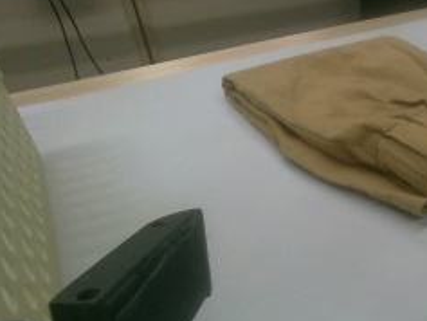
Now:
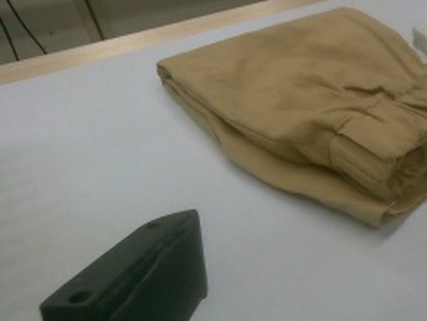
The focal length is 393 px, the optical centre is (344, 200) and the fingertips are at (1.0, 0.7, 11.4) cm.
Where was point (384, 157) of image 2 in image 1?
out of view
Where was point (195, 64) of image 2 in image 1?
[257, 78]
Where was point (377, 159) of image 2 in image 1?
[421, 156]
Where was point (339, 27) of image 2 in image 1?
[382, 52]
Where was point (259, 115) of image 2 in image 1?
[315, 120]
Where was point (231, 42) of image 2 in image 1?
[287, 62]
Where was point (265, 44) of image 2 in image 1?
[316, 64]
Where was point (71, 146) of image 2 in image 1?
[147, 143]
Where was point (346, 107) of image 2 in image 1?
[392, 115]
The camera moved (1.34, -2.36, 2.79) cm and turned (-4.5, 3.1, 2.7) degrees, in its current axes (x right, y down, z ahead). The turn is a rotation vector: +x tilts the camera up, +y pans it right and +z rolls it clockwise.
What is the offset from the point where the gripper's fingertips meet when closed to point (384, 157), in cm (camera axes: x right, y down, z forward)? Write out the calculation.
In image 1: out of view, so can't triangulate
Depth: about 18.8 cm
Right of the camera = (x - centre x) * depth / focal length = (384 - 344) * 18.8 / 393 = 1.9 cm
Down from the camera = (y - centre y) * depth / focal length = (157 - 200) * 18.8 / 393 = -2.1 cm
Offset = (right, down, depth) - fingertips = (1.9, -2.1, 18.8) - (1.0, 0.7, 11.4) = (0.9, -2.8, 7.4) cm
If I closed now, would that point be between the fingertips? no
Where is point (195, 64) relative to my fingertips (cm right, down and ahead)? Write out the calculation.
In image 1: (257, 78)
Lens distortion: small
Corrected for the turn = (257, 78) rotated by (4.5, -3.1, -2.7) degrees = (225, 46)
Disparity in x = 225 - 195 = 30 px
Pixels from centre = 225 - 344 = -119 px
Depth = (focal length * move right - pixels from centre * move ahead) / disparity = (393 * 1.34 - (-119) * 2.79) / 30 = (526.62 - (-332.01)) / 30 = 858.63 / 30 = 28.6 cm
Right of the camera: about -11.0 cm
Down from the camera: about -10.0 cm
Offset = (right, down, depth) - fingertips = (-11.0, -10.0, 28.6) - (1.0, 0.7, 11.4) = (-12.0, -10.7, 17.2) cm
If I closed now, would that point be between the fingertips? no
